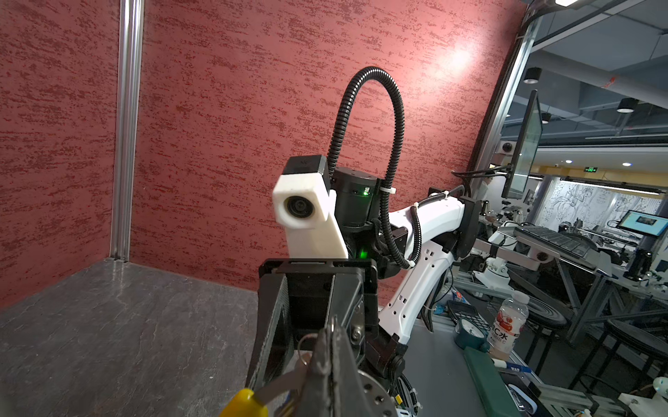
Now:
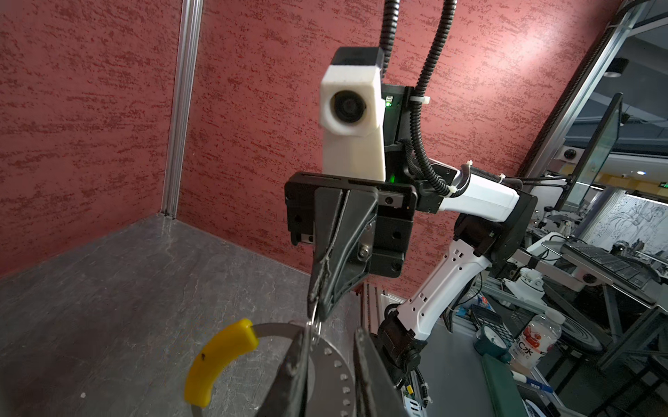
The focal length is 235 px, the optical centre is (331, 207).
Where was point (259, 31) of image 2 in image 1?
[205, 57]
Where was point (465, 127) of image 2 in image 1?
[415, 133]
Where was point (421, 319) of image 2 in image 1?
[402, 321]
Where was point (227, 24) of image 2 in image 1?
[170, 53]
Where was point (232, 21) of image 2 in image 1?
[176, 50]
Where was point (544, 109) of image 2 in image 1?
[480, 110]
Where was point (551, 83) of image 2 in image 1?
[481, 88]
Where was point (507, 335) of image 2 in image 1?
[483, 324]
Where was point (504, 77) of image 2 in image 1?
[442, 85]
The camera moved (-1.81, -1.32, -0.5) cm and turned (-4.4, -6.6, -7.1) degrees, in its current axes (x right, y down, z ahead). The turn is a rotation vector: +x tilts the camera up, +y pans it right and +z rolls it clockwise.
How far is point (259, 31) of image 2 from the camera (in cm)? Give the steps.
In image 1: (205, 57)
Lens distortion: small, but non-square pixels can throw off triangulation
Depth: about 65.0 cm
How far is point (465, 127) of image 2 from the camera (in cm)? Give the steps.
In image 1: (415, 133)
Lens distortion: small
Corrected for the turn = (415, 133) rotated by (4.4, 6.6, 7.1) degrees = (460, 122)
Parallax in x = 460 - 465 = -5 px, too small to triangulate
Depth: about 65.6 cm
